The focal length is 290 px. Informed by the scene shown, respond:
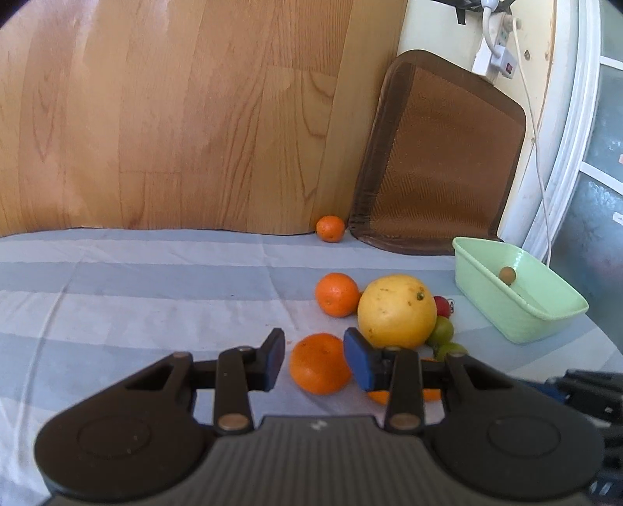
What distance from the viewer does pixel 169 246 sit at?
1.021 ft

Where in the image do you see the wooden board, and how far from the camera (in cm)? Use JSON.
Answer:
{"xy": [175, 117], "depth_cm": 28.2}

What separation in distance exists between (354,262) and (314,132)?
17.4 cm

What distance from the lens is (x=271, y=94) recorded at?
0.303 m

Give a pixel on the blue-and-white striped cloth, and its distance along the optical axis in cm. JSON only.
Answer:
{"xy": [136, 296], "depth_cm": 22.2}

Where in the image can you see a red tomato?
(442, 306)

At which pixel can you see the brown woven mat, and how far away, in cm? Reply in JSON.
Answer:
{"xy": [440, 156], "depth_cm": 42.6}

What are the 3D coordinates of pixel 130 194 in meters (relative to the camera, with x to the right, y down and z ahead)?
(-0.248, -0.097, 0.313)

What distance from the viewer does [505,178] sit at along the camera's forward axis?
20.05 inches

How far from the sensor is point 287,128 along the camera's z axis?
330mm

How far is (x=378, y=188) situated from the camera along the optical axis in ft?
1.430

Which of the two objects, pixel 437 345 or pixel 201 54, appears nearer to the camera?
pixel 437 345

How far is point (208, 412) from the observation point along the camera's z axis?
144mm

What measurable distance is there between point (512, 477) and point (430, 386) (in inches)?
2.25

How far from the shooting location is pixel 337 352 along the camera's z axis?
17.8 centimetres

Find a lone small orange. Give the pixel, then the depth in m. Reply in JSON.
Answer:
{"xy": [330, 229], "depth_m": 0.392}

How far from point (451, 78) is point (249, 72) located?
300 mm

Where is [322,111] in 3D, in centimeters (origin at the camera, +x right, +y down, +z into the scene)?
(0.4, -20.0, 33.2)

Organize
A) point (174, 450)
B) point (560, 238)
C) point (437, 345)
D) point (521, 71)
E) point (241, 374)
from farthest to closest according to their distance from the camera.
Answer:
point (560, 238)
point (521, 71)
point (437, 345)
point (241, 374)
point (174, 450)

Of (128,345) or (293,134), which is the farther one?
(293,134)

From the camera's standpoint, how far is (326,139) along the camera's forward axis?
35.4 cm

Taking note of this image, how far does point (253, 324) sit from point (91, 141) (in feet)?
1.035

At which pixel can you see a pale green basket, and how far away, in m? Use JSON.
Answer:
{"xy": [522, 311], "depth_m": 0.232}
